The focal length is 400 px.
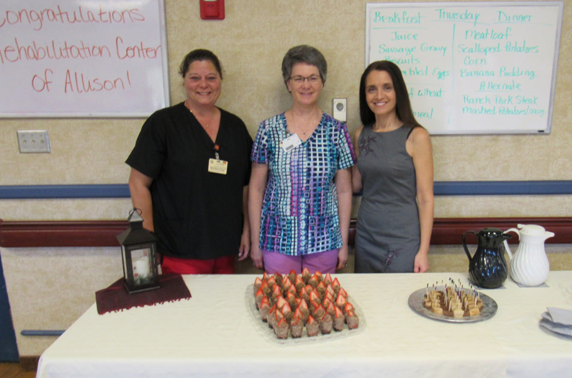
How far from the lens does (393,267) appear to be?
177 centimetres

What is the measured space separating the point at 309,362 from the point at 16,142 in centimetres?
193

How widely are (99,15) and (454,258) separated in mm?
2217

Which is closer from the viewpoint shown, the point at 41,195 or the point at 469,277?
the point at 469,277

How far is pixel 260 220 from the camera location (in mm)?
1858

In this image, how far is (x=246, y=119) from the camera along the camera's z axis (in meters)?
2.07

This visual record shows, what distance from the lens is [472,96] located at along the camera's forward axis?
6.60ft

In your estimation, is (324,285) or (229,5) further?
(229,5)

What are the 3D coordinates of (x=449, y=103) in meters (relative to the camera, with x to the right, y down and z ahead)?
(0.84, -0.44, 2.02)

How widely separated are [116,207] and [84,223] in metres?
0.18

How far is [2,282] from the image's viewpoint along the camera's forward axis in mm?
2202

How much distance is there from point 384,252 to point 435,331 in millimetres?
644

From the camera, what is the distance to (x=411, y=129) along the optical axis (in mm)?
1719

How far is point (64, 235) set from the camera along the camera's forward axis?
210 centimetres

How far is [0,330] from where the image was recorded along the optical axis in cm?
225

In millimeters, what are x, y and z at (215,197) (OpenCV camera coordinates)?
(-319, 40, 1787)

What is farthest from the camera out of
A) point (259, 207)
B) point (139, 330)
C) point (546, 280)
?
point (259, 207)

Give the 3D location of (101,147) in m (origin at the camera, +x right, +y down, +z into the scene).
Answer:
(-0.96, -0.22, 2.07)

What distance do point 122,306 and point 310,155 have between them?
0.93 m

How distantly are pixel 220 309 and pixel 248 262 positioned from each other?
0.86m

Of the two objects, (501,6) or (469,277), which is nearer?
(469,277)

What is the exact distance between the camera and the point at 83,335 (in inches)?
46.3

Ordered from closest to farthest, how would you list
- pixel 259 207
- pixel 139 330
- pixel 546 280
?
pixel 139 330, pixel 546 280, pixel 259 207
